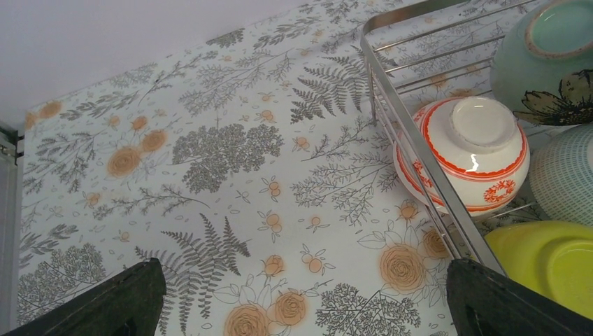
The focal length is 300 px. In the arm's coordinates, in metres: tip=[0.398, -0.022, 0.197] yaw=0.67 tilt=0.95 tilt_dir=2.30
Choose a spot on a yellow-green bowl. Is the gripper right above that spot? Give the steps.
Yellow-green bowl: at (542, 250)
Where the gripper would land: (324, 314)
Error right in the picture ≈ 0.145 m
Error up in the picture ≈ 0.032 m
Picture right, in the arm's axes = (cos(yaw), sin(yaw)) = (cos(0.67), sin(0.67)) = (0.784, 0.621)
Picture up, in the arm's axes = (-sin(yaw), cos(yaw)) = (-0.621, 0.784)
Move = error right × picture right + error up × picture up = 0.145 × (0.784, 0.621) + 0.032 × (-0.621, 0.784) = (0.094, 0.115) m
Target = tip + move = (0.398, -0.022) + (0.094, 0.115) = (0.492, 0.093) m
Distance to move = √(0.094² + 0.115²) = 0.149 m
Lined up (within 0.02 m)? 0.149 ≥ 0.02, so no
